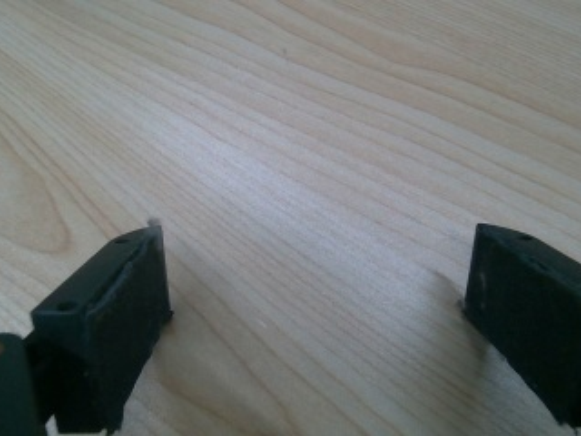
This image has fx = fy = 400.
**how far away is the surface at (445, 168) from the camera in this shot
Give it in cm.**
~15.5cm.

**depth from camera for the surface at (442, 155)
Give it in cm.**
~15.8cm.

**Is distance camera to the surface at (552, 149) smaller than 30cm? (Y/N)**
Y.

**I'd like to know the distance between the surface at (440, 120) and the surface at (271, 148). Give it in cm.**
~7.1cm.

